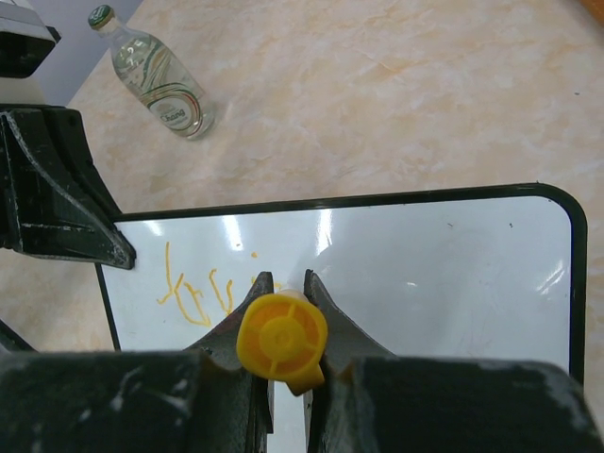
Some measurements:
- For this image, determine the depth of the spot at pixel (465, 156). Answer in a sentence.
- The spot at pixel (465, 156) sits 13.4 in from the camera.
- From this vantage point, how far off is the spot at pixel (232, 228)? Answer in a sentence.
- The camera is separated from the spot at pixel (232, 228) by 8.8 in.
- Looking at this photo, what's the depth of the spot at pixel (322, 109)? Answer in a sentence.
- From the lens, the spot at pixel (322, 109) is about 16.9 in away.
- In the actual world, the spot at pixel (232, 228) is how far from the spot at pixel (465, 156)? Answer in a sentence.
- The distance separating the spot at pixel (232, 228) and the spot at pixel (465, 156) is roughly 9.3 in.
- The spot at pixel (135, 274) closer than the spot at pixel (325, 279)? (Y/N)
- N
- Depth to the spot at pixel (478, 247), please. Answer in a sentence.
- The estimated depth of the spot at pixel (478, 247) from the camera is 6.9 in.
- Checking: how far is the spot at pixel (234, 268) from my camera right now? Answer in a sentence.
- Measured from the camera, the spot at pixel (234, 268) is 9.0 in away.
